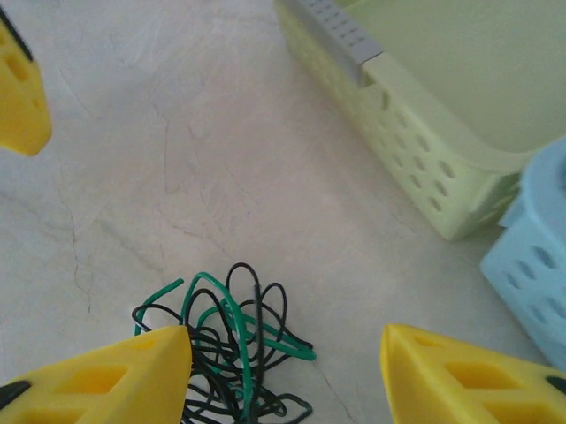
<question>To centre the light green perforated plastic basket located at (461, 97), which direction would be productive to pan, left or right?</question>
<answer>right</answer>
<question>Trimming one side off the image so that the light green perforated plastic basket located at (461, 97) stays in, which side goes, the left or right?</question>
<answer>left</answer>
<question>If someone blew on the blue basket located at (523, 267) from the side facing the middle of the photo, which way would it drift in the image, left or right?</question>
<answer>right</answer>
